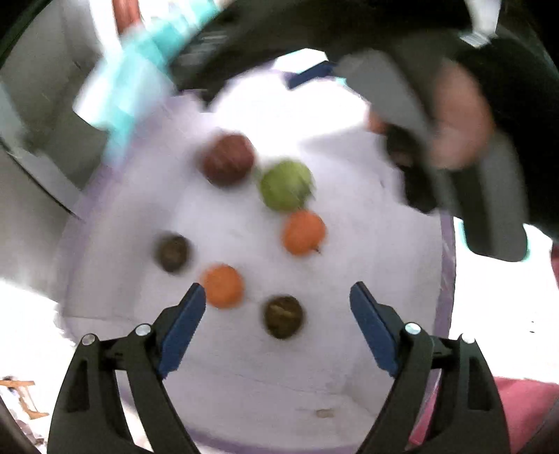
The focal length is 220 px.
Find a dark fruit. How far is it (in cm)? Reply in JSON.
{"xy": [283, 316], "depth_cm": 18.0}
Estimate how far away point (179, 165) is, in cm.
19.7
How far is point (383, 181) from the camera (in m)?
0.280
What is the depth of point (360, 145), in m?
0.250
